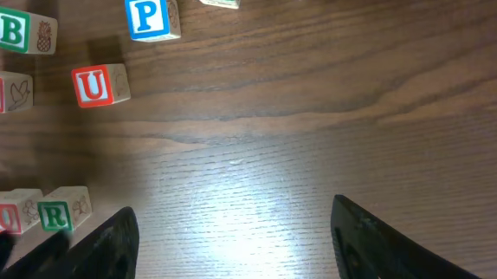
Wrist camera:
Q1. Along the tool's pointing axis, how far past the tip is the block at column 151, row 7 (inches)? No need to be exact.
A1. 5 in

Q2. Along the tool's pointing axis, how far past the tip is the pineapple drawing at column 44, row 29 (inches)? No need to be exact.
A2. 6 in

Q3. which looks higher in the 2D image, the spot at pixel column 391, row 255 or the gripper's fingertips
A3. The gripper's fingertips

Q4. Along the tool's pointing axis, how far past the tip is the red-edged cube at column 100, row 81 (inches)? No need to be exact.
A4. 5 in

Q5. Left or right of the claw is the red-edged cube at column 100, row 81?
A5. Left

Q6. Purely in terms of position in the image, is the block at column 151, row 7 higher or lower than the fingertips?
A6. Higher

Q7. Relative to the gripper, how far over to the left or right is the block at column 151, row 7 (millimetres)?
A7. Left 53 mm

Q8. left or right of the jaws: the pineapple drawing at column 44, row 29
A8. Left

